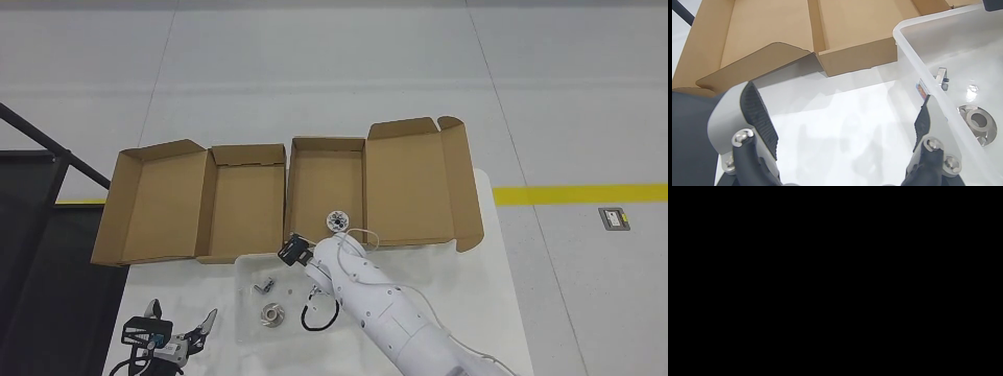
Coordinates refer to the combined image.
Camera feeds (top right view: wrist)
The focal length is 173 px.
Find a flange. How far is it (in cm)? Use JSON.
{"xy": [977, 123], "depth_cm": 21.2}
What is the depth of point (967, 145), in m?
0.146
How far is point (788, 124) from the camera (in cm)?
27.4
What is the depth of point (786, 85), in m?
0.308
